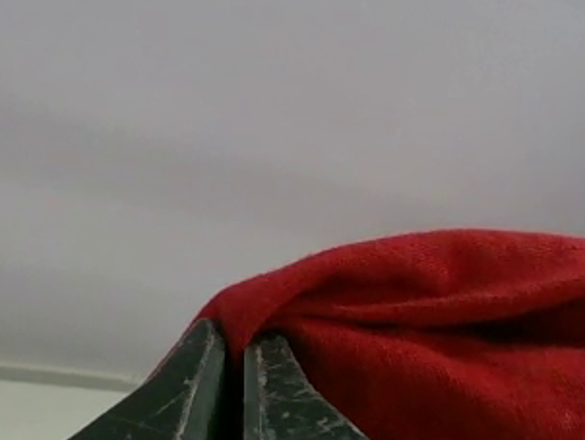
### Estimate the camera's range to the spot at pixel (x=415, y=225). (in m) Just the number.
0.898

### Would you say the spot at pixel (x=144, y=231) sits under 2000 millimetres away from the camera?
yes

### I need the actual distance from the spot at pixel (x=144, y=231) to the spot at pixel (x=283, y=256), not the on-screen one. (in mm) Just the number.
166

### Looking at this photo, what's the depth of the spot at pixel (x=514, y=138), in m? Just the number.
0.877

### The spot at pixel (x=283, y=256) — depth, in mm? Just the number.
857

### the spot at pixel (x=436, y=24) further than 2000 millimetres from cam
no

